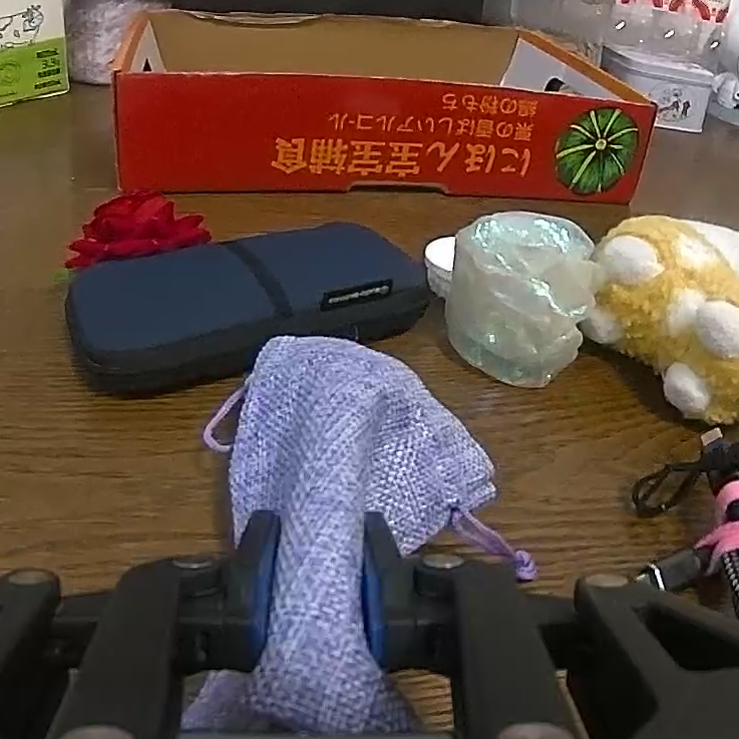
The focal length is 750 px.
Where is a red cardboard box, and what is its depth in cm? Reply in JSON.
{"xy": [226, 103], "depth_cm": 38.2}
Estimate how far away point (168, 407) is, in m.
0.260
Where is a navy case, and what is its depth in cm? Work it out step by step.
Position in the image: (170, 321)
Endpoints: (70, 339), (424, 275)
Size in pixels = √((424 − 70)² + (339 − 275)²) = 360 px
Physical size ≈ 13.7 cm
Depth = focal length × physical size / size in pixels = 750 × 13.7 / 360 = 28.5 cm
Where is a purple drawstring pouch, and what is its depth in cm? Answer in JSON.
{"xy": [343, 434], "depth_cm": 15.8}
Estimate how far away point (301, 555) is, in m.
0.123
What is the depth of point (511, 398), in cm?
27.5
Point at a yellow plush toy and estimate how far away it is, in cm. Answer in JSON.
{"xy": [672, 303], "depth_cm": 26.3}
